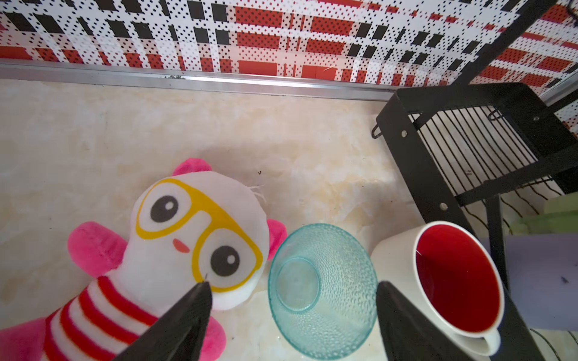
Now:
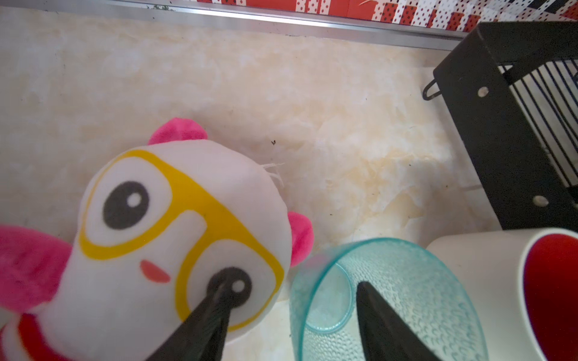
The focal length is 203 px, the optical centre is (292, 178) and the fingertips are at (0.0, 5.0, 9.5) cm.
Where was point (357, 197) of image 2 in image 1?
[323, 211]
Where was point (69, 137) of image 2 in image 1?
[109, 173]
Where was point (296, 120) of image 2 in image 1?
[277, 156]
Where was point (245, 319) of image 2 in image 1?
[235, 284]
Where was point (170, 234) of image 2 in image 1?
[190, 224]
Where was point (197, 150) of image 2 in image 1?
[206, 177]
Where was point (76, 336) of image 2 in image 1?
[133, 286]
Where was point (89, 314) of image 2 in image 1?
[142, 272]
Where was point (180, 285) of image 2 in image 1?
[195, 254]
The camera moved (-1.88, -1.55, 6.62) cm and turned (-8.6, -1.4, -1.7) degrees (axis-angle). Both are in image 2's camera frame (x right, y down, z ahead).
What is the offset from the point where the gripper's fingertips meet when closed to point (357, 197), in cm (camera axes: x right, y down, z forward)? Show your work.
In image 1: (323, 211)
Lens distortion: small
Corrected for the turn = (323, 211) rotated by (8.6, 1.4, 1.7) degrees = (327, 181)
Shift in x = 327 - 357 = -30 px
Pixels from centre = 327 - 292 = 35 px
Depth = (focal length · move right - pixels from centre · move ahead) / shift = (203 · (-1.88) - 35 · 6.62) / (-30) = (-381.64 - 231.7) / (-30) = -613.34 / (-30) = 20.4 cm
Right of the camera = (x - centre x) · depth / focal length = (357 - 292) · 20.4 / 203 = 6.5 cm
Down from the camera = (y - centre y) · depth / focal length = (197 - 178) · 20.4 / 203 = 1.9 cm
Offset = (right, down, depth) - fingertips = (6.5, 1.9, 20.4) - (0.0, 5.0, 9.5) = (6.5, -3.1, 10.9) cm
Between the fingers? no
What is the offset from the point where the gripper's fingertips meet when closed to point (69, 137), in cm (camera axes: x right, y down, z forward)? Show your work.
In image 1: (109, 173)
Lens distortion: small
Corrected for the turn = (109, 173) rotated by (8.6, 1.4, 1.7) degrees = (115, 137)
Shift in x = 115 - 69 = 46 px
Pixels from centre = 115 - 292 = -177 px
Depth = (focal length · move right - pixels from centre · move ahead) / shift = (203 · (-1.88) - (-177) · 6.62) / 46 = (-381.64 - (-1171.74)) / 46 = 790.1 / 46 = 17.2 cm
Right of the camera ≈ -19.0 cm
Down from the camera ≈ -3.2 cm
Offset = (right, down, depth) - fingertips = (-19.0, -3.2, 17.2) - (0.0, 5.0, 9.5) = (-19.0, -8.2, 7.7) cm
Between the fingers? no
